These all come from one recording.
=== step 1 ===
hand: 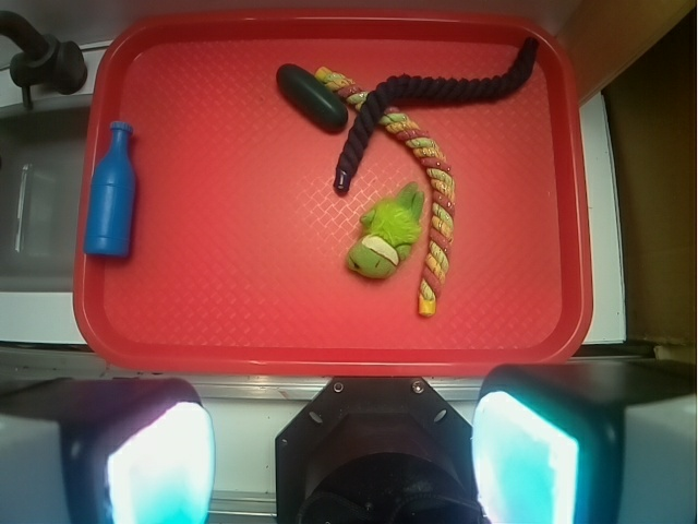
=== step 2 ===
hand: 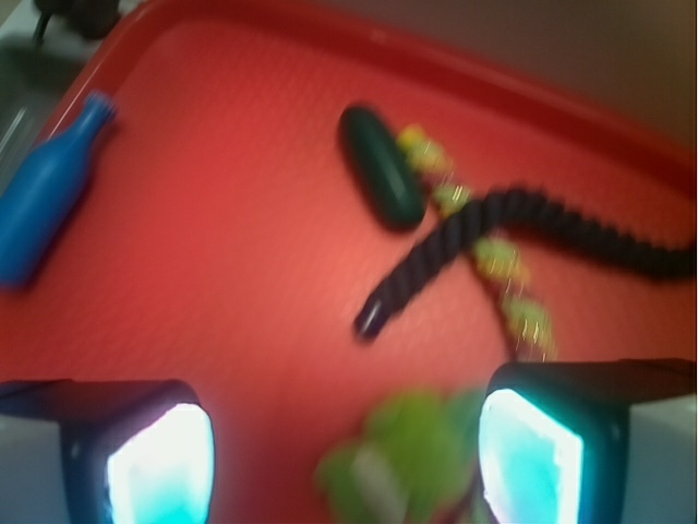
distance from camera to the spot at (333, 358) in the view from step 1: 10.7 inches.
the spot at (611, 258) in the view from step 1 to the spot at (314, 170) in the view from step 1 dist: 10.5 inches.
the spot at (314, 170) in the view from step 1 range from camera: 11.6 inches.
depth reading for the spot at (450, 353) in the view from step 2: 6.7 inches.
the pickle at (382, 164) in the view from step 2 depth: 7.0 inches.
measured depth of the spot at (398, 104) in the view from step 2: 8.1 inches.
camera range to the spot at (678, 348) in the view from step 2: 6.6 inches.
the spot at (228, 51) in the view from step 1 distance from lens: 12.1 inches.
